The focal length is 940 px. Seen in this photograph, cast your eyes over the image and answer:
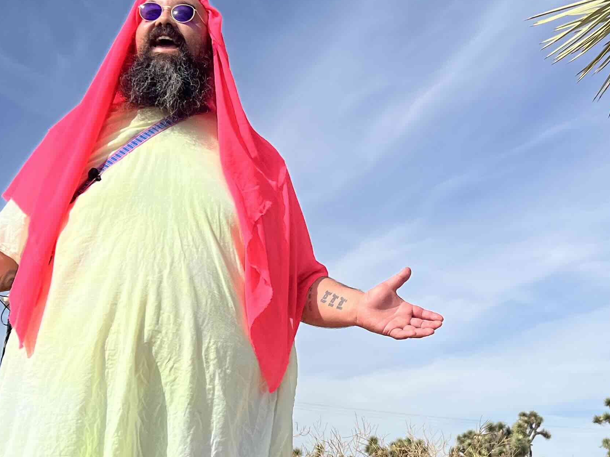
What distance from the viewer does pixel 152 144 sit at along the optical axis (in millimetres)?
3026

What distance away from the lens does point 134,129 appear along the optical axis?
10.3ft

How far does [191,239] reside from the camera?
9.05 feet

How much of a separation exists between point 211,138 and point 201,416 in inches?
37.3

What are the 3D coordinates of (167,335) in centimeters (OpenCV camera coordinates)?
(-37, 29, 263)

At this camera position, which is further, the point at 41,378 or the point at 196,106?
the point at 196,106

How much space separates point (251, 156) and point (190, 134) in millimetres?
227

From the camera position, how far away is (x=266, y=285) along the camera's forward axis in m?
2.75

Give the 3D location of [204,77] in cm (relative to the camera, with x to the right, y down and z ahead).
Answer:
(-32, -49, 319)

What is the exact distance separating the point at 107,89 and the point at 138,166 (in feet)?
1.08

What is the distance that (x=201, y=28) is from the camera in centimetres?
323

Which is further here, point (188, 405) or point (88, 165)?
point (88, 165)

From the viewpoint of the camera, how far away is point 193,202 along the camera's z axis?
2.84 meters

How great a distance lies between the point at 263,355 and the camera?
274 centimetres

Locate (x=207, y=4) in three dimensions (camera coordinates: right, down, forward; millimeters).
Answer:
(-323, -766, 3354)

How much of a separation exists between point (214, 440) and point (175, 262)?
0.51 metres

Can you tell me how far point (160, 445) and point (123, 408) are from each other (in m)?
0.15

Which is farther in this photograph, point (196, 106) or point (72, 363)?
point (196, 106)

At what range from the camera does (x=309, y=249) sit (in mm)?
3109

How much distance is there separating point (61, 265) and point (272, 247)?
59 cm

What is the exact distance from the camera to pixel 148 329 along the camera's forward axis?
2.63 meters
